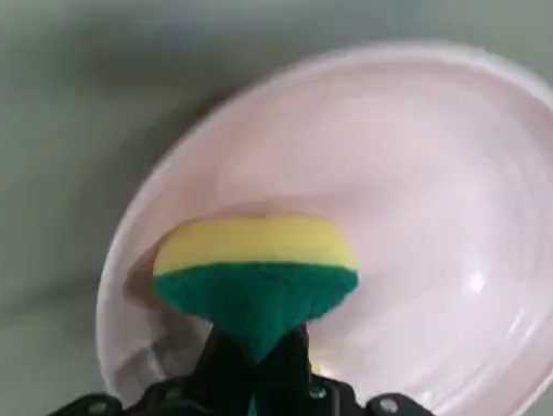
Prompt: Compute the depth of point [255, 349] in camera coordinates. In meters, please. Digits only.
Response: 0.126

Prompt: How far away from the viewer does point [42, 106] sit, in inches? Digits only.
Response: 5.2

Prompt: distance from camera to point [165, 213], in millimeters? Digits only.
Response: 139

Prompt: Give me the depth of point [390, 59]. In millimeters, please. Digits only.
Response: 123

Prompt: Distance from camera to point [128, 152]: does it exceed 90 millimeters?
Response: Yes

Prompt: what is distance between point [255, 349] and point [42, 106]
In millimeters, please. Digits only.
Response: 99

